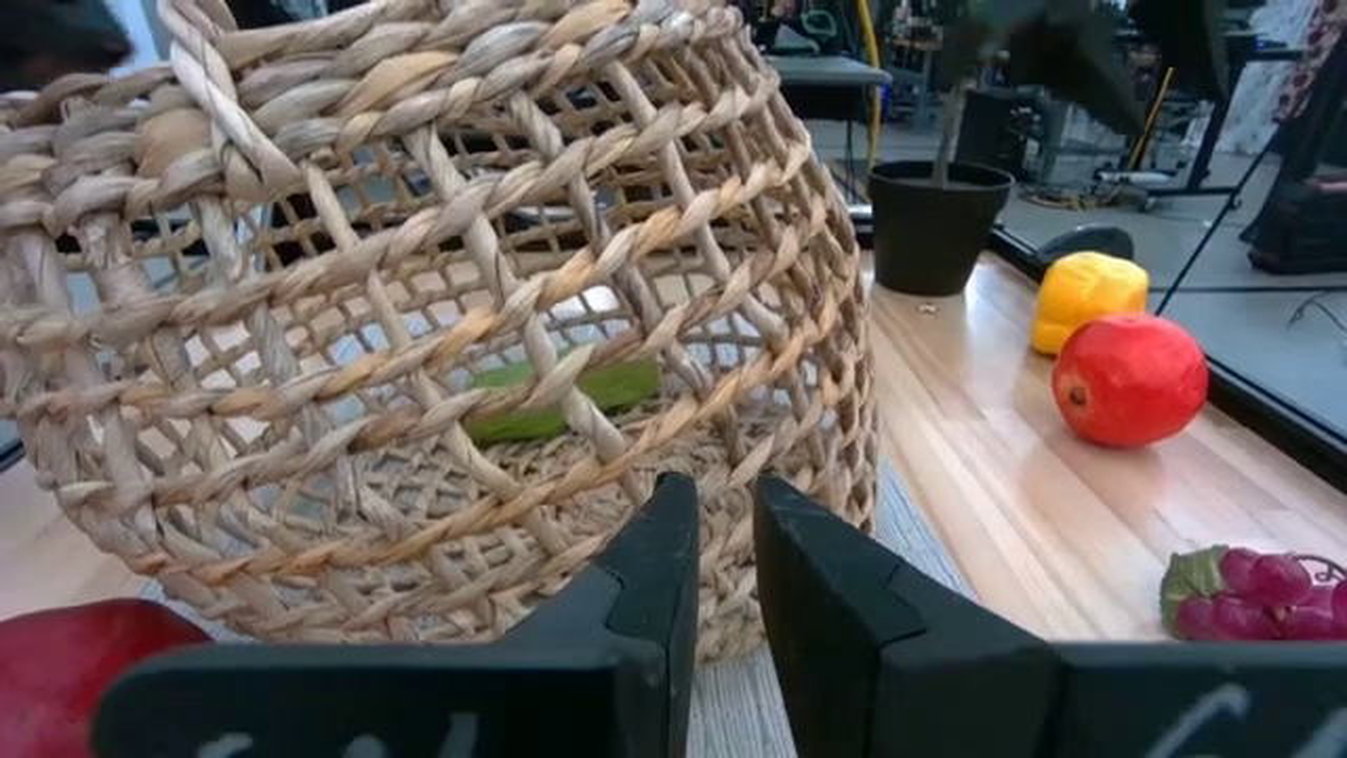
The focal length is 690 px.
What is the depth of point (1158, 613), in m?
0.280
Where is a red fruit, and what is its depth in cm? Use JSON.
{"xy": [1129, 371], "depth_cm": 36.4}
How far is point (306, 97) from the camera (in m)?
0.119
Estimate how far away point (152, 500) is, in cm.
13.5
